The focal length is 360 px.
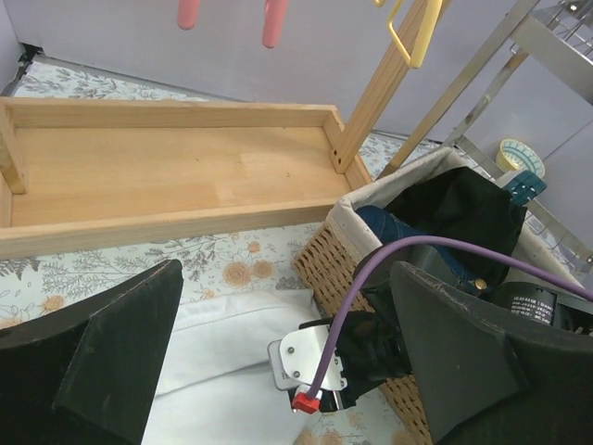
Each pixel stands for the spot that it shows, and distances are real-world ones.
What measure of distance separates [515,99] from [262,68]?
0.569 m

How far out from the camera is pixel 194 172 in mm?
605

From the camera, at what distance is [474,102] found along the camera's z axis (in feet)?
2.662

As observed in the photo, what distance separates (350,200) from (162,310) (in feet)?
1.082

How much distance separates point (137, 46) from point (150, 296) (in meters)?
0.690

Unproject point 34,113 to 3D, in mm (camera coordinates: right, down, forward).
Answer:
(-380, -168, 535)

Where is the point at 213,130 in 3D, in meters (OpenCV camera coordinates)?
(-0.139, -0.176, 0.668)

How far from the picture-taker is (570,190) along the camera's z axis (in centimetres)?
85.5

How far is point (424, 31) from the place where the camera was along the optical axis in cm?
27.2

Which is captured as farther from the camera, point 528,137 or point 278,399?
point 528,137

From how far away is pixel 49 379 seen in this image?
6.9 cm

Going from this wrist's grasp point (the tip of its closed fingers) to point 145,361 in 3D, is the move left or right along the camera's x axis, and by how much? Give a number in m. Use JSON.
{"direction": "left", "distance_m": 0.044}

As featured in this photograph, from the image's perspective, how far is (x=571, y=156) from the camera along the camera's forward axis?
2.843ft

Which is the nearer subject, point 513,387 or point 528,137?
point 513,387

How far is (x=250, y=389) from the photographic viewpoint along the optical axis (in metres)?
0.460

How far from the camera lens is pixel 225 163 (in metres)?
0.635

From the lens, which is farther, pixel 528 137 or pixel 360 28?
pixel 528 137

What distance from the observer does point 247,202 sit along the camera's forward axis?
1.990ft

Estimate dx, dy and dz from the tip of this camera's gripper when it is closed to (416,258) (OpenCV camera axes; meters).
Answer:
(0.098, 0.006, 0.126)

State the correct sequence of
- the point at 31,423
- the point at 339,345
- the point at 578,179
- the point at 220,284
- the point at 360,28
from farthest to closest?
the point at 578,179
the point at 360,28
the point at 220,284
the point at 339,345
the point at 31,423

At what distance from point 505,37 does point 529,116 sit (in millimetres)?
487

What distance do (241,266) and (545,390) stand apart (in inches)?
19.74

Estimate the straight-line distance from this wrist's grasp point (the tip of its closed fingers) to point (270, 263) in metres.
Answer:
0.418

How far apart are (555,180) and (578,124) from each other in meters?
0.135

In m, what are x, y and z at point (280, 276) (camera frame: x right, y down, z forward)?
(-0.014, 0.078, 0.558)

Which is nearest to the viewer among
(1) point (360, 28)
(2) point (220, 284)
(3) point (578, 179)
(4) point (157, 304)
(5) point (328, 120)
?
(4) point (157, 304)

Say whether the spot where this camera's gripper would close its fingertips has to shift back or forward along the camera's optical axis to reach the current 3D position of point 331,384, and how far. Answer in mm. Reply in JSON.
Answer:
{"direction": "forward", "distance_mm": 182}
